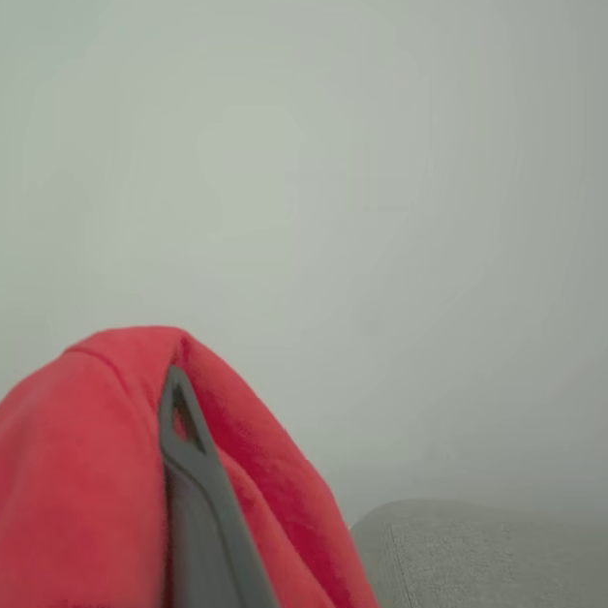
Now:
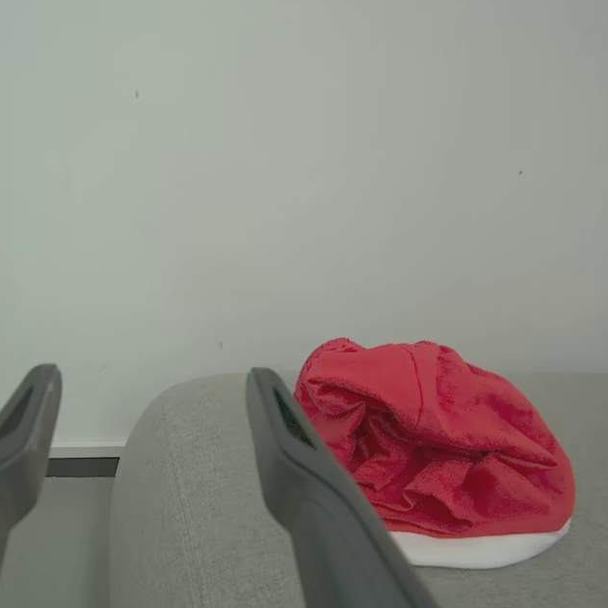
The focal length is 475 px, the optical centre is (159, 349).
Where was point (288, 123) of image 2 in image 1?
[552, 241]
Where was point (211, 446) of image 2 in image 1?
[453, 588]
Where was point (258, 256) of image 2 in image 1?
[494, 371]
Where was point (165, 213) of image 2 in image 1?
[397, 316]
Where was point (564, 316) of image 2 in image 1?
out of view
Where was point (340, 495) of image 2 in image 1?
on the gripper
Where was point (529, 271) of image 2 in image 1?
out of view
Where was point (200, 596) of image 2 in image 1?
out of view
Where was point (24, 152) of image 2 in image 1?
[269, 246]
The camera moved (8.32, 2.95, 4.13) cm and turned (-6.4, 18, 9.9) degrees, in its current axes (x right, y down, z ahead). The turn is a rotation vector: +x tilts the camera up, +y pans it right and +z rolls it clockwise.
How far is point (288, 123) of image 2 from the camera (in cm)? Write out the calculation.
Same point in image 1: (552, 241)
Lens distortion: too large to triangulate
Depth by eye ≈ 59.3 cm
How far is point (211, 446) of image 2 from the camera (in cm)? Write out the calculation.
Same point in image 1: (453, 588)
Lens distortion: too large to triangulate
Depth by eye ≈ 37.5 cm
